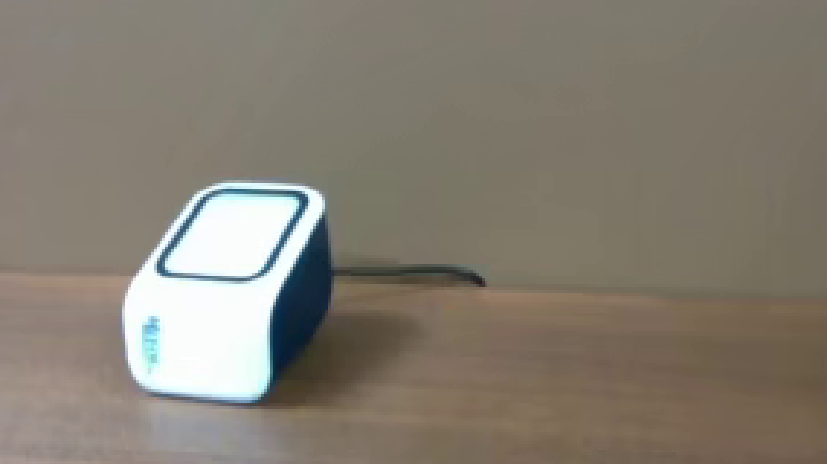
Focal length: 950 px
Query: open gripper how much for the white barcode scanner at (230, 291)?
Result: I'd say 11.2 cm.
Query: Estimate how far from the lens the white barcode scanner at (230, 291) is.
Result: Its depth is about 49.9 cm.
